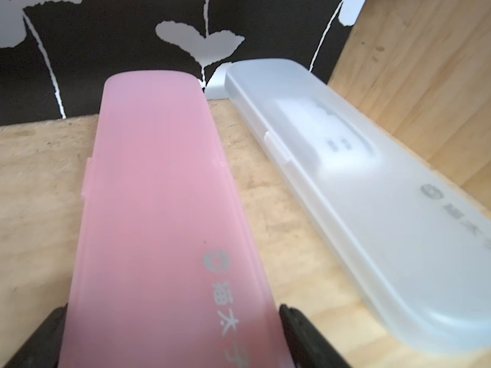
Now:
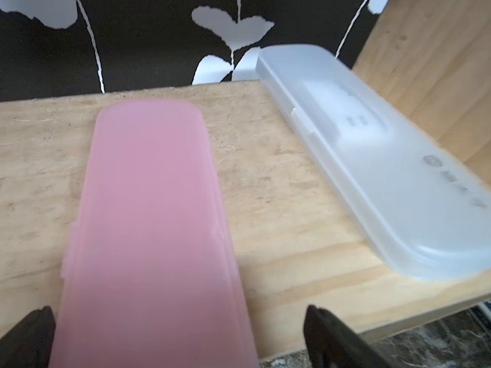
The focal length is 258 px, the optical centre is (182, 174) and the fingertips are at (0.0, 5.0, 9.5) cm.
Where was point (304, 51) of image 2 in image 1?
[276, 65]
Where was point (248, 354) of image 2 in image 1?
out of view
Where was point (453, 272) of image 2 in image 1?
[476, 342]
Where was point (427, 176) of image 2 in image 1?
[428, 212]
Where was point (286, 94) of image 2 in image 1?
[258, 115]
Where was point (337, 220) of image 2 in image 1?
[326, 274]
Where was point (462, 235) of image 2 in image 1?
[483, 294]
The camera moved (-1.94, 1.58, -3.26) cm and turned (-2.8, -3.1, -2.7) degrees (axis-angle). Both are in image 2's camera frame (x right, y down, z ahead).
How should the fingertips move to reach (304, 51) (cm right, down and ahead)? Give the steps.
Match in image 1: (276, 65)
Lens distortion: small
Corrected for the turn = (276, 65) rotated by (2.8, 3.1, 2.7) degrees = (300, 52)
Disparity in x = 300 − 304 = -4 px, too small to triangulate
Depth by eye ≈ 24.8 cm
Right of the camera ≈ 11.8 cm
Down from the camera ≈ -11.1 cm
Offset = (right, down, depth) − fingertips = (11.8, -11.1, 24.8) − (0.0, 5.0, 9.5) = (11.8, -16.1, 15.3) cm
Between the fingers? no
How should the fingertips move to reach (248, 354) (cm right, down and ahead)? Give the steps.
Match in image 1: out of view, so can't triangulate
Depth by eye ≈ 9.2 cm
Right of the camera ≈ 2.4 cm
Down from the camera ≈ 6.0 cm
Offset = (right, down, depth) − fingertips = (2.4, 6.0, 9.2) − (0.0, 5.0, 9.5) = (2.4, 1.0, -0.3) cm
Between the fingers? maybe
